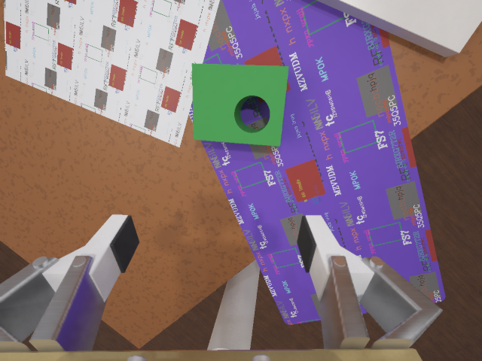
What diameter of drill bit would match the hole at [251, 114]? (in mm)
43
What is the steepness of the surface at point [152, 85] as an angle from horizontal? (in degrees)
0
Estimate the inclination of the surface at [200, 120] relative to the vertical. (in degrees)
90
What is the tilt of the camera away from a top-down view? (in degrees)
21
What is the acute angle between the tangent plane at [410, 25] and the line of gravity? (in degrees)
89
